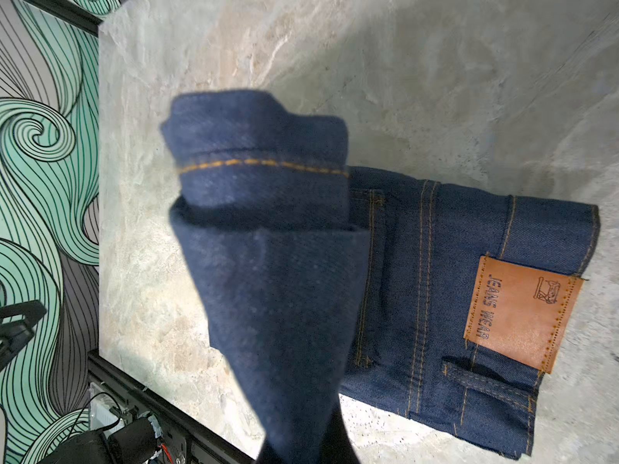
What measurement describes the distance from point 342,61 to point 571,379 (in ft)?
1.019

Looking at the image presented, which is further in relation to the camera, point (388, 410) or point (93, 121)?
point (93, 121)

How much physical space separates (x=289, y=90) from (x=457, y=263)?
24.4 cm

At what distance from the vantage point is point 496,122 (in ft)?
0.688

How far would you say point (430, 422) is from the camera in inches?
8.03

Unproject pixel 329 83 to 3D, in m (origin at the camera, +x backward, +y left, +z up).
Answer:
(-0.278, -0.021, 0.148)

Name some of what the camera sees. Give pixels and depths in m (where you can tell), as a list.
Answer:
- leather tag (521, 314): 0.181 m
- loose hem (260, 160)

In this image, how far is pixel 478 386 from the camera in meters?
0.185

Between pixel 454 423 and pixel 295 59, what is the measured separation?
0.330 meters

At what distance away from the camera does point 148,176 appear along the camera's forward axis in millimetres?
450

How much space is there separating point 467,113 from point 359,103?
0.095m

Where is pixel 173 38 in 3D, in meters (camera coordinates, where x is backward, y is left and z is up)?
(-0.411, 0.221, 0.294)

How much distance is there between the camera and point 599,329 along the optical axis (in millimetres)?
182

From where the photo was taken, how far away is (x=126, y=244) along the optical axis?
0.491 m

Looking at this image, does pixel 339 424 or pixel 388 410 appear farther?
pixel 388 410

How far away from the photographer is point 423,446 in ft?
0.773

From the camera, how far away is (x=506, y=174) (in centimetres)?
20.6

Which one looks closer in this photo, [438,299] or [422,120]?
[438,299]
